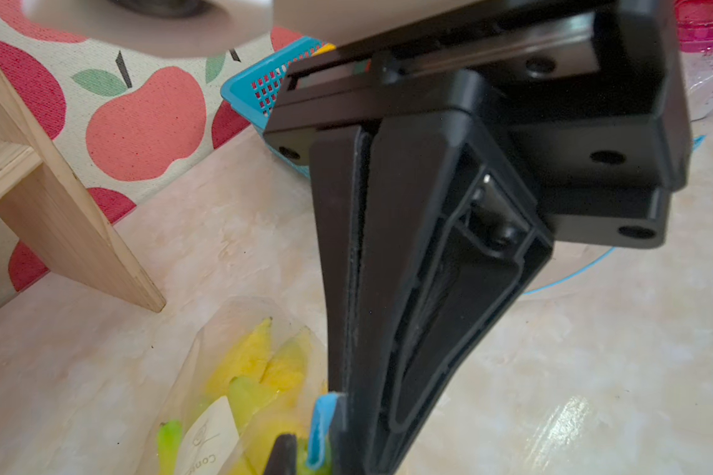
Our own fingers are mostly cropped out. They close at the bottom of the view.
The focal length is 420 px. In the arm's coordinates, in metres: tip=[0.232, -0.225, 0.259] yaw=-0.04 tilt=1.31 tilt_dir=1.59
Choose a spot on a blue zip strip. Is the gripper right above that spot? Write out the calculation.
Blue zip strip: at (321, 425)
Going straight down, the gripper lands at: (314, 451)
Gap right in the image ~ 0.004 m
Gap up in the image ~ 0.001 m
Image right, in the arm's axes = (cos(yaw), sin(yaw)) = (cos(-0.04), sin(-0.04)) = (0.999, -0.040)
Image up, in the arm's axes = (-sin(yaw), cos(yaw)) = (0.040, 0.999)
Move = gap right * image right + gap up * image up = 0.004 * (0.999, -0.040) + 0.001 * (0.040, 0.999) = (0.004, 0.001) m
New position = tip + move = (0.232, -0.225) + (0.004, 0.001) = (0.236, -0.224) m
Distance to move = sqrt(0.004**2 + 0.001**2) = 0.004 m
Lined up (within 0.02 m)? 0.004 < 0.02, so yes
